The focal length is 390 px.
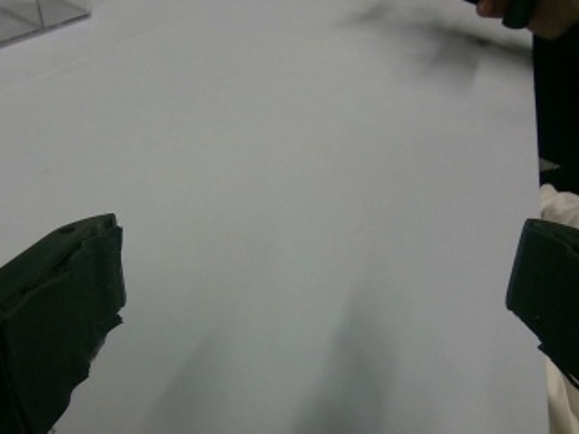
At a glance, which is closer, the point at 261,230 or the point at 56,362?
the point at 56,362

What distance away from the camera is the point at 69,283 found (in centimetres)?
6.6

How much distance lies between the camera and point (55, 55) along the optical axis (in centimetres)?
22.2

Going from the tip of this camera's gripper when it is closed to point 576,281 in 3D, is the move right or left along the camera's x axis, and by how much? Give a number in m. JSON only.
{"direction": "right", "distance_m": 0.045}

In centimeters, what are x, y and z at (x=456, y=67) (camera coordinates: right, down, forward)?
(14.8, -13.3, 35.1)

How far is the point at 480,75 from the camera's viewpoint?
0.353m

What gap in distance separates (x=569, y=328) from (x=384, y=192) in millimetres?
136

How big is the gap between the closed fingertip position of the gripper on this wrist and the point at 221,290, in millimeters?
47

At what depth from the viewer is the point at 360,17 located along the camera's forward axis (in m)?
0.385

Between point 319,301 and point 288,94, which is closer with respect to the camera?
point 319,301

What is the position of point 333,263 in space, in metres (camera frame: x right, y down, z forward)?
(0.018, 0.019, 0.165)

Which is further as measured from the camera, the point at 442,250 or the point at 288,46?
the point at 288,46

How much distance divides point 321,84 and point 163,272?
0.184 m

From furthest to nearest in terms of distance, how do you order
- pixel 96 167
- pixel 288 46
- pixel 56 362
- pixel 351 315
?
pixel 288 46, pixel 96 167, pixel 351 315, pixel 56 362

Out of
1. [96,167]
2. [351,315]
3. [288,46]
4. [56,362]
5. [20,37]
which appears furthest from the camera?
[288,46]

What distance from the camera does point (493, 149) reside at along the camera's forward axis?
265 mm

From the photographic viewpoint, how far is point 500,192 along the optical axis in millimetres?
231

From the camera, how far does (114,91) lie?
0.211 metres

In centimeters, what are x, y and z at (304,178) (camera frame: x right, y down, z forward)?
(0.8, -1.9, 19.8)

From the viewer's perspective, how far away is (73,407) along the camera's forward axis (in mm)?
106

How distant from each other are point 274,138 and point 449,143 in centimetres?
11.9

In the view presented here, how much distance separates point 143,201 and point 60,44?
0.468 feet

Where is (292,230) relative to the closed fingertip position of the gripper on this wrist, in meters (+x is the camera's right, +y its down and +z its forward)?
(-0.005, -0.002, 0.058)

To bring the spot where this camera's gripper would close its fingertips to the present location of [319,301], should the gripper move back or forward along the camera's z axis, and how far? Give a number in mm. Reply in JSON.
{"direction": "forward", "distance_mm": 36}

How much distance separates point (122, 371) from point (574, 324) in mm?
114

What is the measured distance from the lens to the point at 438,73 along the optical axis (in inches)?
13.11

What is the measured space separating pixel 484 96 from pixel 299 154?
0.655ft
